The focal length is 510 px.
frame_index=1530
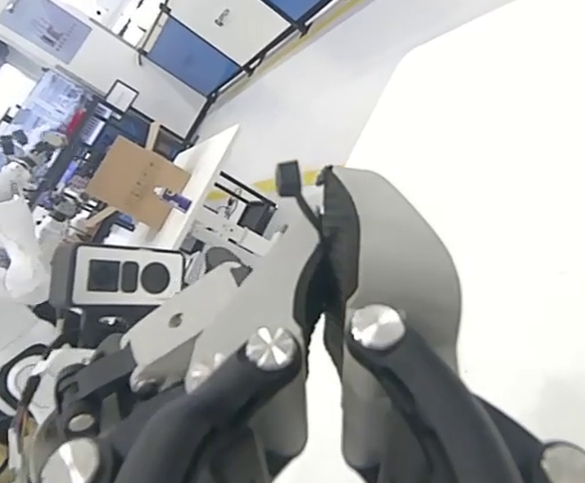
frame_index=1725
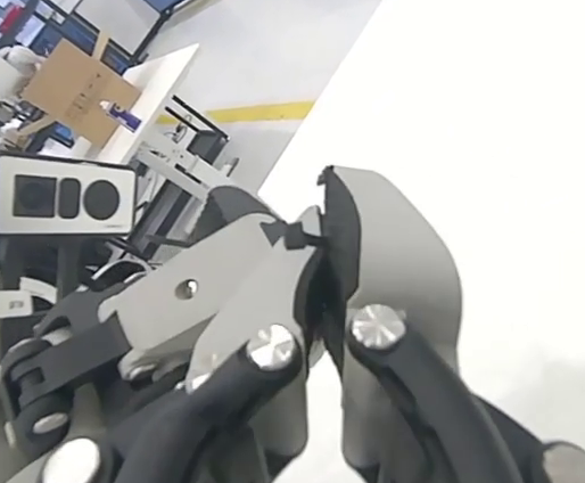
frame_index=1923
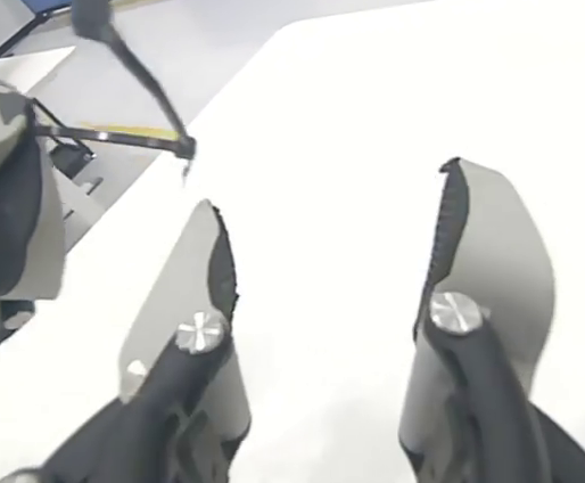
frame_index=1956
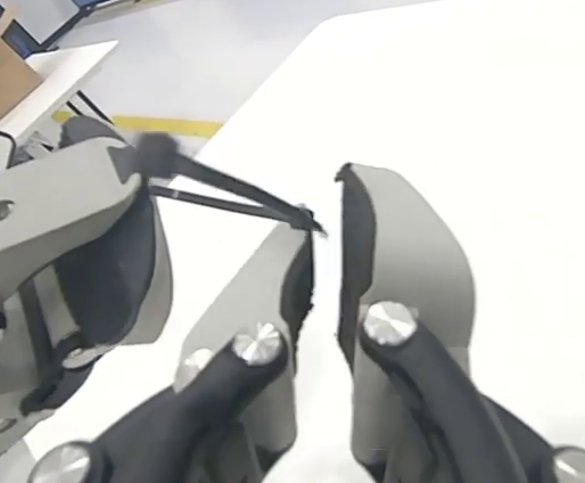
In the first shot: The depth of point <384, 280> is 10.1 centimetres.
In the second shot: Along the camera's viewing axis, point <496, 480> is 6.6 centimetres out.
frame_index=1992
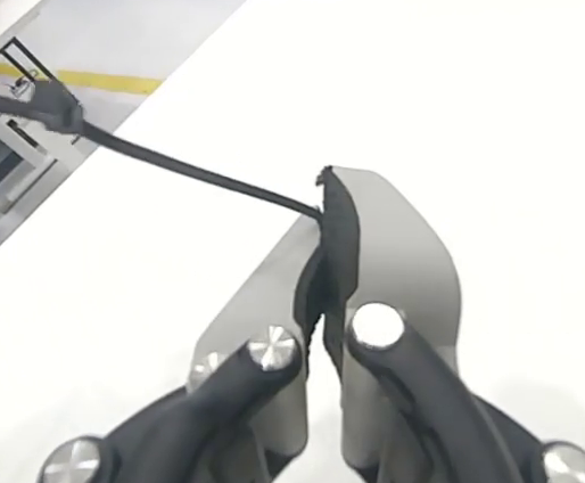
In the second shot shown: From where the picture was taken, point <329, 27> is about 271.5 centimetres away.
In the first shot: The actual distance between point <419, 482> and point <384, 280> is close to 3.6 centimetres.
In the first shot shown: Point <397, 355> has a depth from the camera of 8.6 centimetres.
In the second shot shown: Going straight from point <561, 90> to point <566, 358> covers 20.5 centimetres.
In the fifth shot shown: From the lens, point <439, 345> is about 9.2 centimetres away.
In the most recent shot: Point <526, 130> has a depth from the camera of 29.3 centimetres.
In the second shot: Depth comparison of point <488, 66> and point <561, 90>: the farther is point <488, 66>.
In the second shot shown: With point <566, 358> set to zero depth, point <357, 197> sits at -15.6 centimetres.
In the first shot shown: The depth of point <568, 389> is 27.9 centimetres.
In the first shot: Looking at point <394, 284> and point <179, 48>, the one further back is point <179, 48>.
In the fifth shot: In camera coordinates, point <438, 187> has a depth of 30.6 centimetres.
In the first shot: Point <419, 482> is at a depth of 8.2 centimetres.
